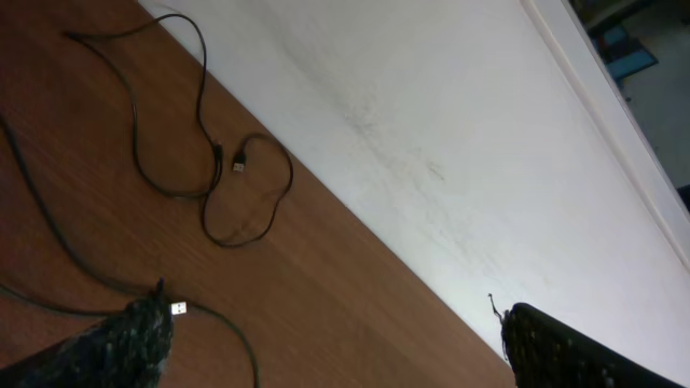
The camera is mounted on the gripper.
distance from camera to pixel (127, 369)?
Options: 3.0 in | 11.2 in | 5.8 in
3.0 in
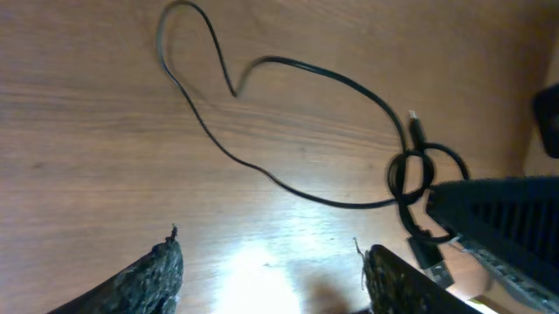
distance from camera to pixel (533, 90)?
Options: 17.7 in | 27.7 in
27.7 in
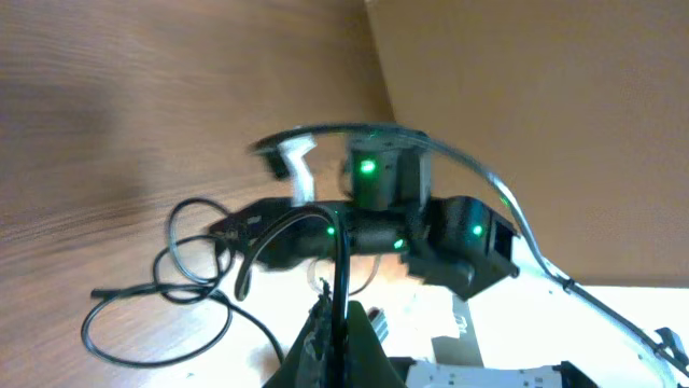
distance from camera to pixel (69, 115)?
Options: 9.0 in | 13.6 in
13.6 in
